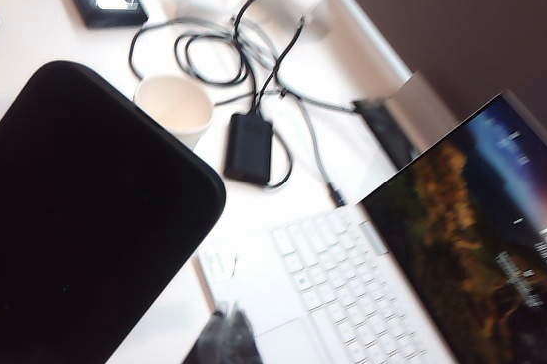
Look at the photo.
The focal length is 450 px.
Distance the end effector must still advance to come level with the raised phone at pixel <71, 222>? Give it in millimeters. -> 58
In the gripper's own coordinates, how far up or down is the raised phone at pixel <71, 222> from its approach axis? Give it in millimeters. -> 27 down
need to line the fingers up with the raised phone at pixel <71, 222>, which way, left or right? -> left
